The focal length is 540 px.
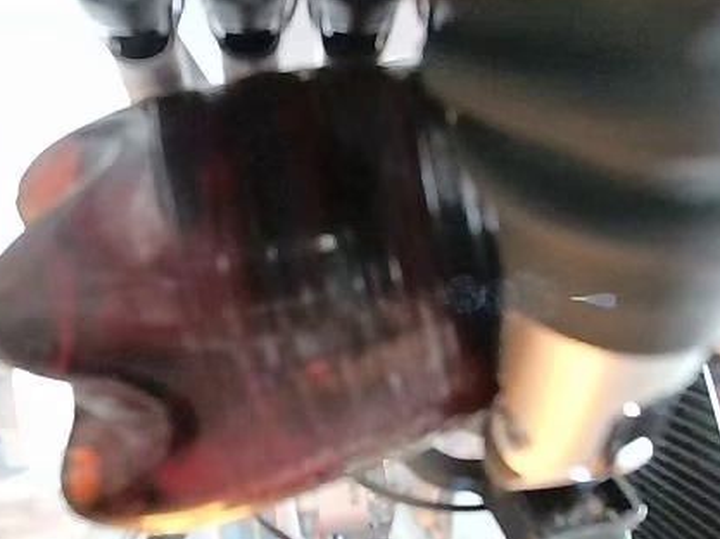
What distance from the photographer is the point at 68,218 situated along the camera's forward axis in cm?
8.6

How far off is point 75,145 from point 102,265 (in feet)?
0.086

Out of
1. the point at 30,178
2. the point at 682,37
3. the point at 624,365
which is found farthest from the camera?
the point at 30,178

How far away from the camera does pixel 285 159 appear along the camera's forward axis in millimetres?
91

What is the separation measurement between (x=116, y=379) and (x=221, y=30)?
76 millimetres

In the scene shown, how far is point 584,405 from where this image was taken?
8.4cm

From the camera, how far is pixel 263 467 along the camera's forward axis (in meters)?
0.088

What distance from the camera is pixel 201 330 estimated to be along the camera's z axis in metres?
0.082

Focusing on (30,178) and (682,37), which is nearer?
(682,37)

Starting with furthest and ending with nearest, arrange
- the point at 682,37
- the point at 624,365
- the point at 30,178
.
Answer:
the point at 30,178 → the point at 624,365 → the point at 682,37

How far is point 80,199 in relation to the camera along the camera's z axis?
0.088 meters

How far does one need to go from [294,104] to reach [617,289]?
0.061m

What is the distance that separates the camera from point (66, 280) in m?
0.083

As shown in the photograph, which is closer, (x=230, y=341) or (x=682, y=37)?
(x=682, y=37)

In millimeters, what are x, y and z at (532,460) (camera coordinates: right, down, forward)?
(32, 36, 101)

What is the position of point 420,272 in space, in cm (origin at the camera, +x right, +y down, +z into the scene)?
(1.0, 0.1, 9.0)

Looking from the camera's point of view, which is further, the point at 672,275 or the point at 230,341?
the point at 230,341

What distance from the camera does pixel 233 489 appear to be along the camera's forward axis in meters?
0.087

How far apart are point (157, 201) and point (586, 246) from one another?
62mm

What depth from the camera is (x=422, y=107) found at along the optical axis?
9.7cm

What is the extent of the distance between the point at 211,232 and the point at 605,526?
6.14 inches

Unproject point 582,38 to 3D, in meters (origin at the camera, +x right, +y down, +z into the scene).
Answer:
(0.019, -0.020, 0.051)

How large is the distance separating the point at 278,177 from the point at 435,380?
0.143 ft
